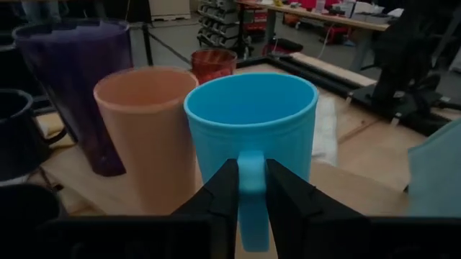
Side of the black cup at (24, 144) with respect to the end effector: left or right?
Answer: Easy: left.
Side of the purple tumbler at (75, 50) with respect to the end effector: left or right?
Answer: Easy: left.
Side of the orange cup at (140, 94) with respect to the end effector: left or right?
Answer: Easy: left.
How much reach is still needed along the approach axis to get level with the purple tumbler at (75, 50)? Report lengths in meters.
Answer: 0.097 meters along the approach axis.
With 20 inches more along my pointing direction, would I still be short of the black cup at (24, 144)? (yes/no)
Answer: No.
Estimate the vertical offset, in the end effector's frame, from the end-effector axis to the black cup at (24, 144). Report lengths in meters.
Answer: The up/down offset of the black cup at (24, 144) from the tool axis, in the gripper's frame, is 0.064 meters down.
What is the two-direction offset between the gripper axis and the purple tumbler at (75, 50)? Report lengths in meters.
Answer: It's 0.134 meters left and 0.053 meters up in the gripper's frame.
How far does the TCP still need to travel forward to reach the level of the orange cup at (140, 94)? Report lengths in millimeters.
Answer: Close to 112 millimeters.
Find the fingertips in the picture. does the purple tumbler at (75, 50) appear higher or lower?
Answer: The purple tumbler at (75, 50) is higher in the picture.
